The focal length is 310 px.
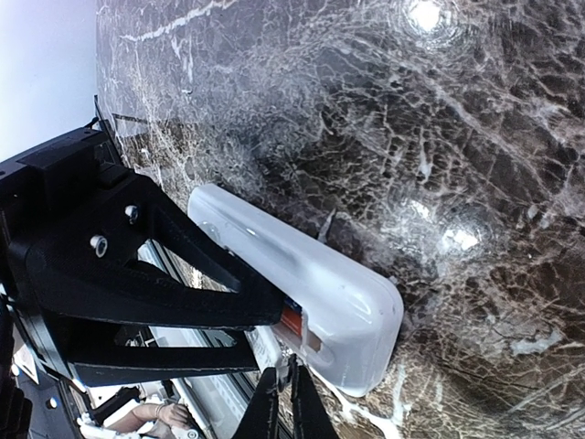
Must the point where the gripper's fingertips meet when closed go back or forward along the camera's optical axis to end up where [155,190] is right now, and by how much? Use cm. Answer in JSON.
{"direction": "forward", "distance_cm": 2.5}

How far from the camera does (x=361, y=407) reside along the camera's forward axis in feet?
0.405

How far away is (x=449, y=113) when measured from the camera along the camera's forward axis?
65 millimetres

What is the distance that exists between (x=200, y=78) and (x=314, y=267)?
122 millimetres

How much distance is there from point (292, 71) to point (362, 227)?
59 millimetres

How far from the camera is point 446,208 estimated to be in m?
0.073

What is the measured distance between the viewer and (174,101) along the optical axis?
0.194m

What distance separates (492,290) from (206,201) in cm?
12.4

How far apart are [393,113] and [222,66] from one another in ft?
0.308

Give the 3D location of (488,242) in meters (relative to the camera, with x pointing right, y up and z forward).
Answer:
(0.050, -0.006, 0.065)

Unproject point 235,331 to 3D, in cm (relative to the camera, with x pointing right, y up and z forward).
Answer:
(-2.0, -4.6, 12.2)

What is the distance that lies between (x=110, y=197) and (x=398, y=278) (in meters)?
0.101

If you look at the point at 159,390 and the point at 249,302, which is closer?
the point at 249,302

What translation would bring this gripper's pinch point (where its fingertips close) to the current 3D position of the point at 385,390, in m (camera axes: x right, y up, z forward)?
(0.040, -0.016, 0.014)

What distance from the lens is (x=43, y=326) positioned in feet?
0.263

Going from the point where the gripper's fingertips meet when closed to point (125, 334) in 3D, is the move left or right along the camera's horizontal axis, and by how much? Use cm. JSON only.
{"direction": "left", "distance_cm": 6.6}

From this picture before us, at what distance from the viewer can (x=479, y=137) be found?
61 mm

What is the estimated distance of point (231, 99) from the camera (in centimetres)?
13.7

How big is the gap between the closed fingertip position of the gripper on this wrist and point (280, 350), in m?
0.010

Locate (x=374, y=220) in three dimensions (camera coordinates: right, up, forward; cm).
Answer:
(2.8, 0.0, 9.3)

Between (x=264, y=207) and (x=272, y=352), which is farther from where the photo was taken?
(x=264, y=207)

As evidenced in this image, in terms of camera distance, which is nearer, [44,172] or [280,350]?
[44,172]

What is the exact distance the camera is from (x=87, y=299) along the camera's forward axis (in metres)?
0.077

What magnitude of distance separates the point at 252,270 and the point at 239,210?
3.2cm

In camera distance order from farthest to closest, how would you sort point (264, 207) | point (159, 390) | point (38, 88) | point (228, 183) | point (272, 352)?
point (159, 390) > point (38, 88) > point (228, 183) > point (264, 207) > point (272, 352)

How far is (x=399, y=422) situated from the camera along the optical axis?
0.346 ft

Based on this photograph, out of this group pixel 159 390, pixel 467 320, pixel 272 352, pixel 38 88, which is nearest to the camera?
pixel 467 320
